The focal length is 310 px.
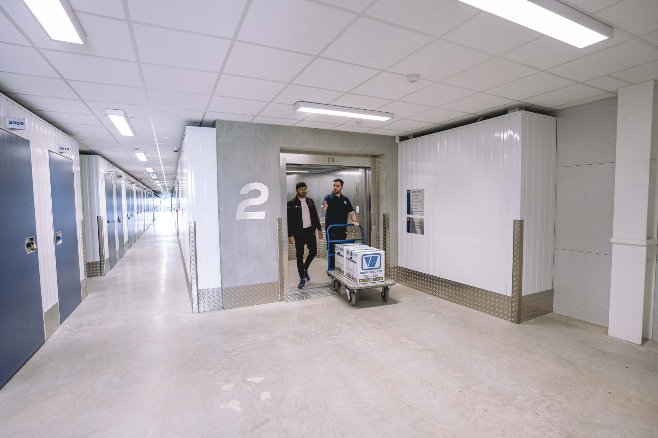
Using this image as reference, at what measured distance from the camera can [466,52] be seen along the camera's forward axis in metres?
2.69

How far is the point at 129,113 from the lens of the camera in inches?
173

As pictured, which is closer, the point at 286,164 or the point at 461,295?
the point at 461,295

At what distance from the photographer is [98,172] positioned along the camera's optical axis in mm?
7434

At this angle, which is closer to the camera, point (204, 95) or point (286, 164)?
point (204, 95)

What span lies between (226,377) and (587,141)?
5.44 metres

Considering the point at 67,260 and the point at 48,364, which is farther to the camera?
the point at 67,260

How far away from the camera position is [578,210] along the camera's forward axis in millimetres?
4379

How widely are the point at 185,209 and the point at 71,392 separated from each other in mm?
4478

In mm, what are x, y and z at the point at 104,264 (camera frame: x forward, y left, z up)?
(7613, 5588, -1130)

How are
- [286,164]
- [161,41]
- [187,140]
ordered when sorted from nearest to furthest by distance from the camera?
[161,41] → [187,140] → [286,164]

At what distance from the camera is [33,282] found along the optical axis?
11.9 feet

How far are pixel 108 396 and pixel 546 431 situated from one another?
3570mm

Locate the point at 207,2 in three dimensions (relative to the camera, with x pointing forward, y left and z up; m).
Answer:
(2.00, 0.80, 1.42)

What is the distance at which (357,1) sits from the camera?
203 cm

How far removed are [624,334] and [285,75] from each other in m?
4.95

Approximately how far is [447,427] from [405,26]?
304cm

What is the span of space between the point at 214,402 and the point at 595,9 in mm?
4181

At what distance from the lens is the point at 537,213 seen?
445 centimetres

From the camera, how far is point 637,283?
11.7 ft

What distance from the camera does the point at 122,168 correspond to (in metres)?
10.9

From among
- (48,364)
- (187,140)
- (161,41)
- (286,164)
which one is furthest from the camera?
(286,164)

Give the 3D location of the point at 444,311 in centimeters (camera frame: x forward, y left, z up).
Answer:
(478, -181, -144)
